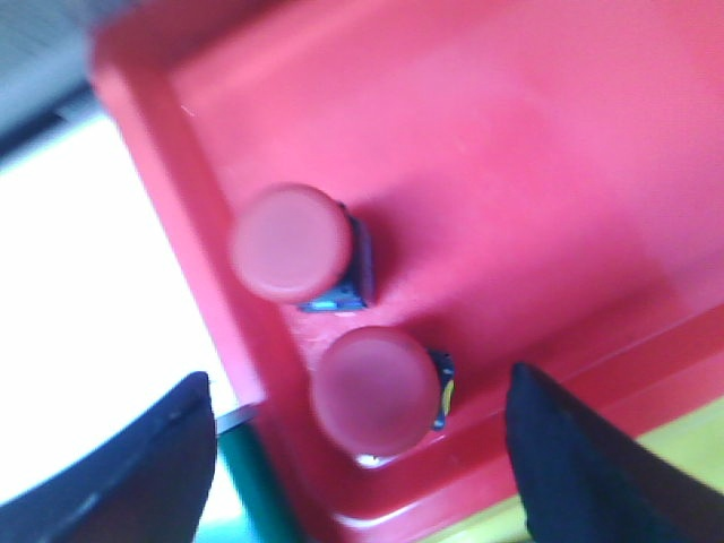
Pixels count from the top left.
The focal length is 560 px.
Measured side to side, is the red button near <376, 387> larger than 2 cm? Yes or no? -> yes
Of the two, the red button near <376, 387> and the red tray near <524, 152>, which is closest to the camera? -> The red button is closest.
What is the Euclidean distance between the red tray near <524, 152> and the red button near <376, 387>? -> approx 13.0 cm
